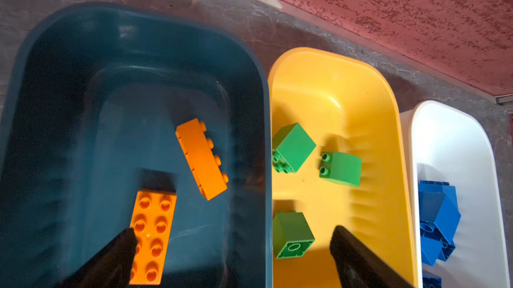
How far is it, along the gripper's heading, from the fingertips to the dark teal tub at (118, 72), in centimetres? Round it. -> 13 centimetres ahead.
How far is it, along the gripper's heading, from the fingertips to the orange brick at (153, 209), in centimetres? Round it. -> 6 centimetres ahead.
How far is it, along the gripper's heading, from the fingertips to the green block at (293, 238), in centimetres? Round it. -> 6 centimetres ahead.
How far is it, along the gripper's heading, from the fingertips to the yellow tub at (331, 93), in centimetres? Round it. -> 19 centimetres ahead.
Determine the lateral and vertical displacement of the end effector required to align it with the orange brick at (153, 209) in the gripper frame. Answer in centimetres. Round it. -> It's 6 centimetres left and 4 centimetres down in the gripper's frame.
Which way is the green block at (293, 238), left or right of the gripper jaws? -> Easy: right.
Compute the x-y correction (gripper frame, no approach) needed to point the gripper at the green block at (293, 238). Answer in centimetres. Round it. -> The in-plane displacement from the gripper axis to the green block at (293, 238) amounts to 6 centimetres right and 9 centimetres down.
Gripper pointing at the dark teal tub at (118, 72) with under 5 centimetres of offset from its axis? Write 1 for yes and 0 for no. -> 0
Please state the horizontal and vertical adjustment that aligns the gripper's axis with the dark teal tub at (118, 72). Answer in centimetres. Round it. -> Go 11 centimetres left and 4 centimetres up.
